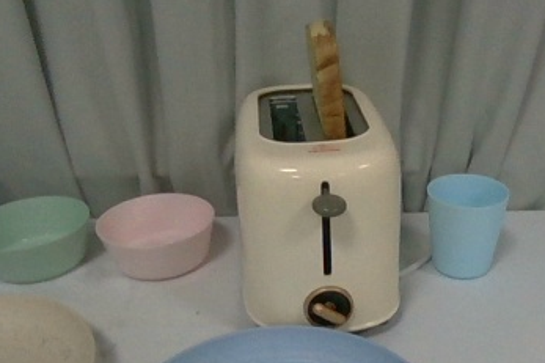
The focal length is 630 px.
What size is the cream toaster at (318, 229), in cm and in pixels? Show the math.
Actual size ≈ 18.0 cm
Endpoints: (318, 113), (318, 324)
Size in the image = 324 − 113 = 211 px
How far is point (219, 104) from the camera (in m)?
0.633
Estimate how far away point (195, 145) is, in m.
0.656
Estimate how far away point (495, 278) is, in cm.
60.2
